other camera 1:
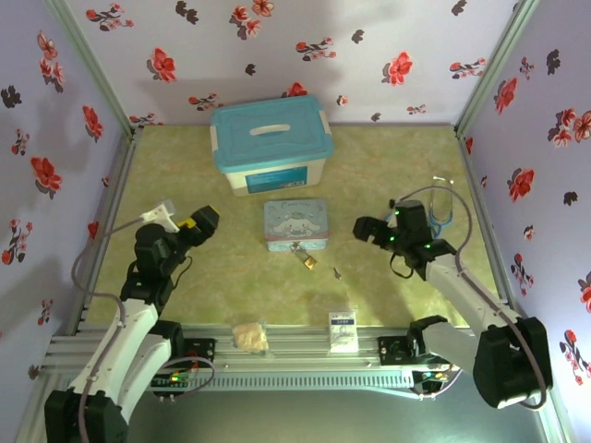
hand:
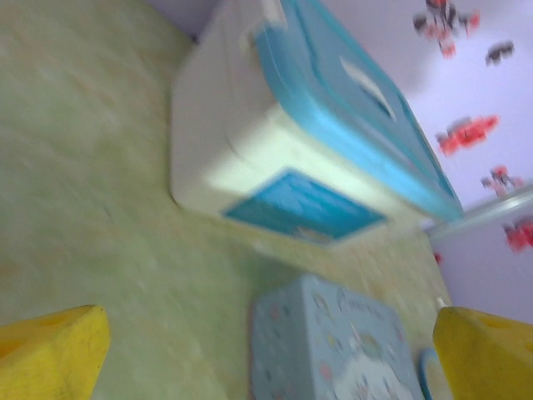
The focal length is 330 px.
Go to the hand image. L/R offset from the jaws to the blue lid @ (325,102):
right: 0.035 metres
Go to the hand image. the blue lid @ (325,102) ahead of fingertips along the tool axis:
0.154 metres
